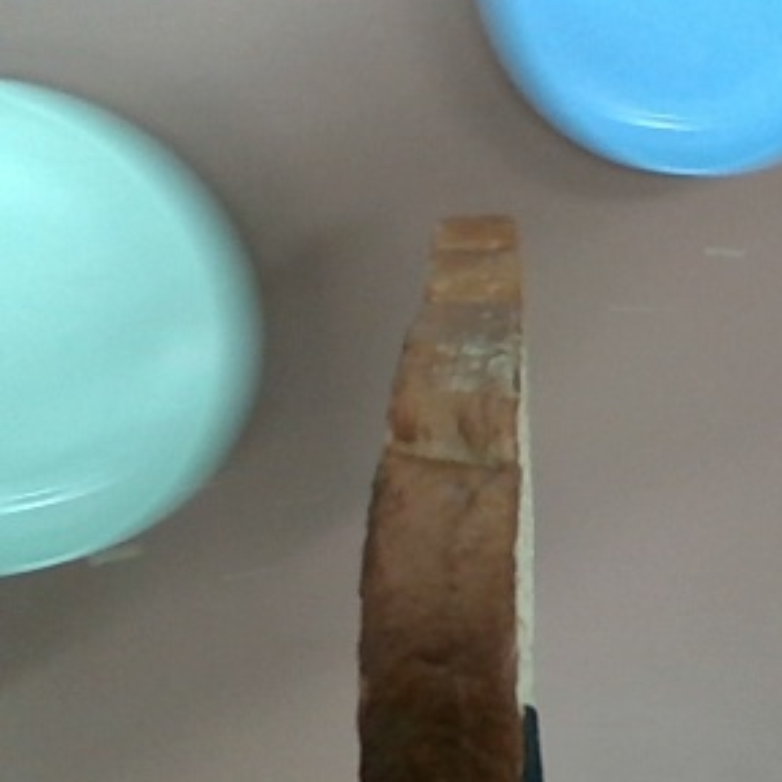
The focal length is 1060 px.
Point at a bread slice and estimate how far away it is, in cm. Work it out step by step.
Location: (448, 606)
Edges: (363, 611), (529, 611)
Size in pixels = 529 − 363 = 166 px
Actual size ≈ 2.0 cm
Distance = focal length × actual size ÷ size in pixels = 1060 × 2.0 ÷ 166 = 12.8 cm
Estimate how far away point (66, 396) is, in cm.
44.4
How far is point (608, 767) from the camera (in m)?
0.61
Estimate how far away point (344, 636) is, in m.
0.53
